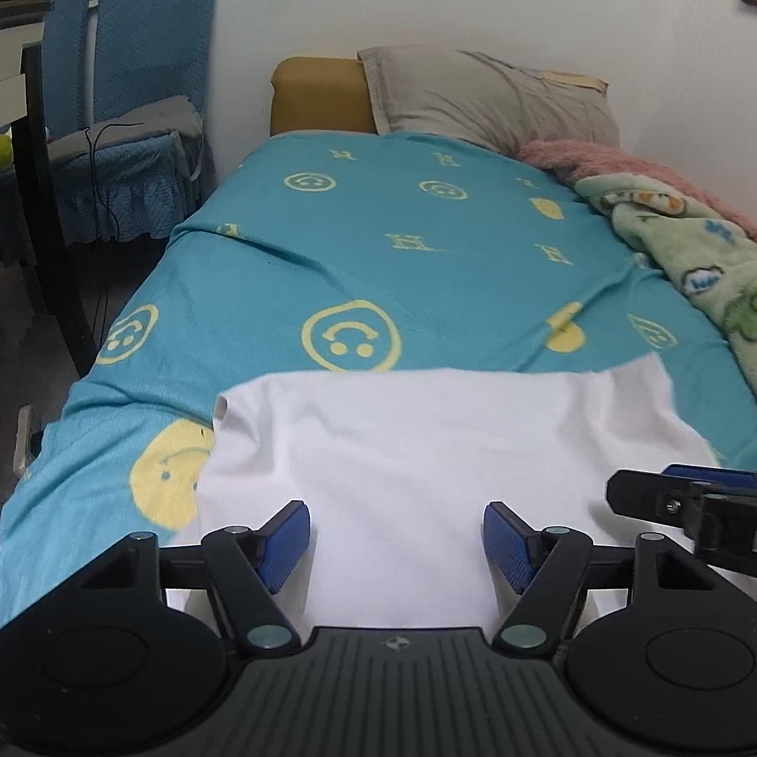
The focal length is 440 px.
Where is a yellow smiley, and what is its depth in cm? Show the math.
Position in the image: (370, 340)
Edges: (301, 335), (399, 335)
Size in the image = 399 - 301 = 98 px
True size ≈ 7.4 cm
Depth = focal length × true size / size in the image = 440 × 7.4 / 98 = 33.2 cm
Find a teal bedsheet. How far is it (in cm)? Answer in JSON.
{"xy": [340, 251], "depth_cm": 41.1}
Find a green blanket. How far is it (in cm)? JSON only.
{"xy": [700, 246], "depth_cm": 54.1}
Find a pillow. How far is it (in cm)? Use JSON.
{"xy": [483, 101], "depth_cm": 80.9}
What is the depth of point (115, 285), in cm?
94.8
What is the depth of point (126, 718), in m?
0.036
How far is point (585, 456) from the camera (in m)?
0.223
